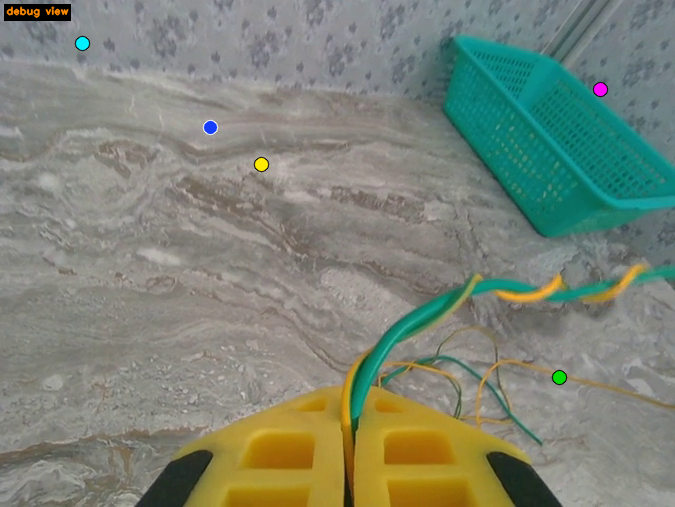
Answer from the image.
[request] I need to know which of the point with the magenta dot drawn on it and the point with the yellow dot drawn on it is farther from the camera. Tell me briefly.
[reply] The more distant is the point with the magenta dot drawn on it.
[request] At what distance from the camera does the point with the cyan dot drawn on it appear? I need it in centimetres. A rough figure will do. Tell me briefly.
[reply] Around 43cm.
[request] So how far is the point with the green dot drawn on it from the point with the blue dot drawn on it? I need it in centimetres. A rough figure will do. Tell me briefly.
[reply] About 44cm apart.
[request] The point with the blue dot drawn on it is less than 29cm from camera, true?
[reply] no
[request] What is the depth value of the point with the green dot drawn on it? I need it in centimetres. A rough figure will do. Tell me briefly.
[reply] Depth: 41cm.
